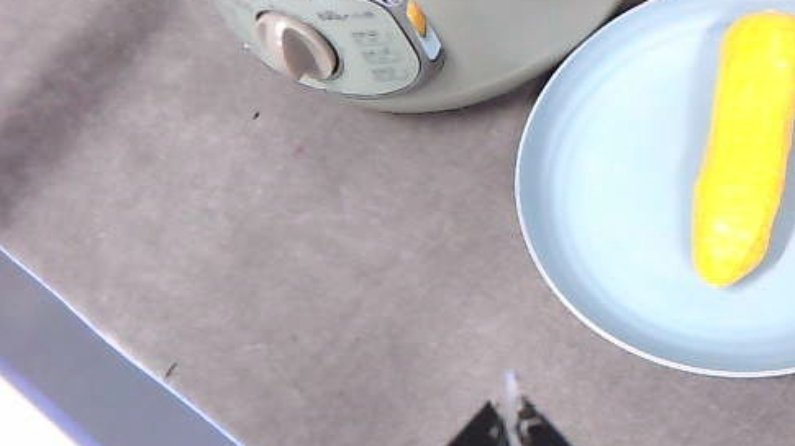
Does a 10 millimeters opening suffice to grasp the corn near x=749, y=146 across its width? No.
What does the corn near x=749, y=146 measure lengthwise in millimetres? A rough figure will do. Number only. 128
What's the distance to the corn near x=749, y=146 from the camera position in millimetres? A rough figure will do. Number only. 319
